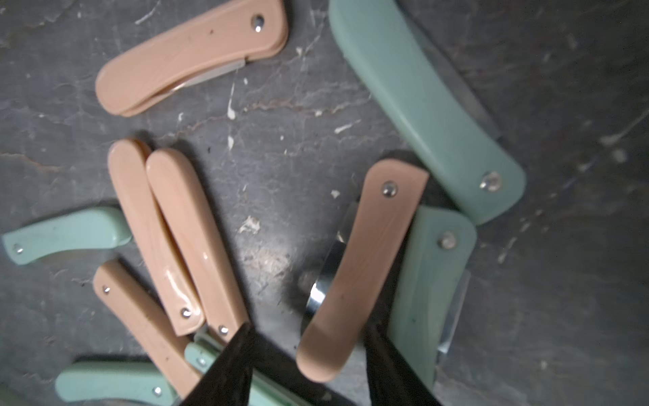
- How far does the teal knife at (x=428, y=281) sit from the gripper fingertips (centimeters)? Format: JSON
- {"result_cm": 5.0}
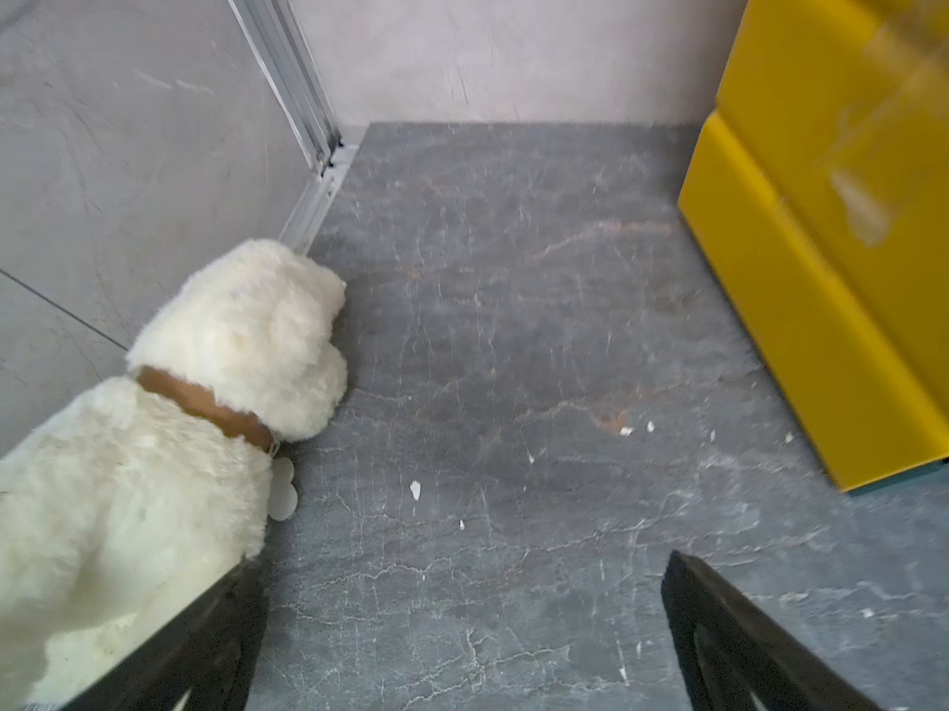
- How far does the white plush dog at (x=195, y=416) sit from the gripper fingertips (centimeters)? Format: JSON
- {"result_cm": 16.5}
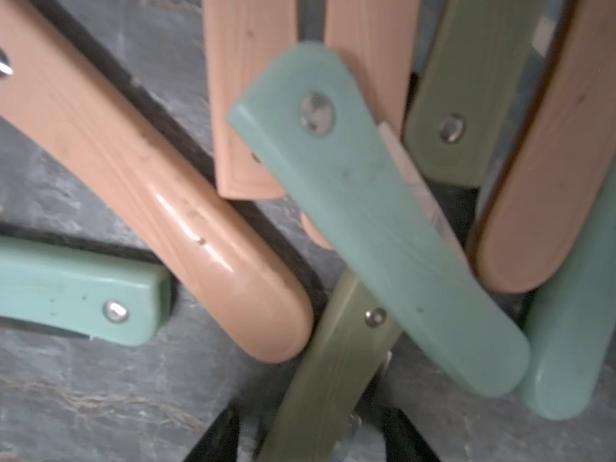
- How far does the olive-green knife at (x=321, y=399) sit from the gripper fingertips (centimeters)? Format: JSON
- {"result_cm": 2.0}
